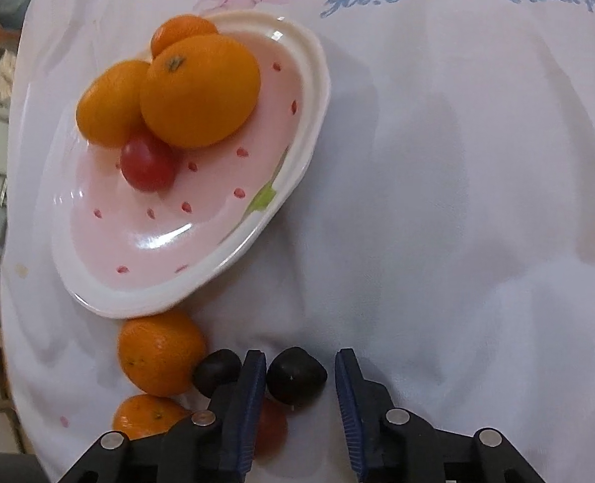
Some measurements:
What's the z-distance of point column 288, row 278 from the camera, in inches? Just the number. 4.9
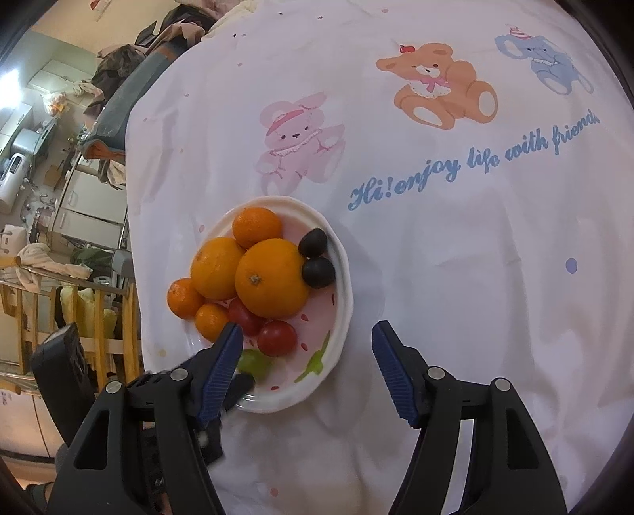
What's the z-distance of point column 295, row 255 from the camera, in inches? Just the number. 7.1
